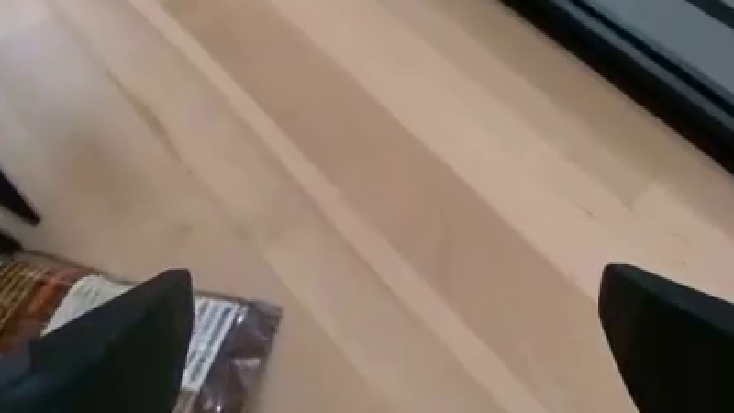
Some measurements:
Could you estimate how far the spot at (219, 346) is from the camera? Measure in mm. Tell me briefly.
About 223 mm from the camera.
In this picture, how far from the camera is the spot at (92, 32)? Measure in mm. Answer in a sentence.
I'd say 306 mm.
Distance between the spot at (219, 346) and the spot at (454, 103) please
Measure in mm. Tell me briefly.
Straight line: 162 mm.
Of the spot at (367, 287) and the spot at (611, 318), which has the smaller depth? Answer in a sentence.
The spot at (611, 318) is nearer.
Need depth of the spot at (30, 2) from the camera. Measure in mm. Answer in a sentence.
It's 314 mm away.
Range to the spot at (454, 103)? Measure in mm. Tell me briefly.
298 mm from the camera.
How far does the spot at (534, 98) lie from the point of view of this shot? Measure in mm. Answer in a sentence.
I'd estimate 303 mm.
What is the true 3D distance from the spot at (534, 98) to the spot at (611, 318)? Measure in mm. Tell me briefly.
Just about 214 mm.
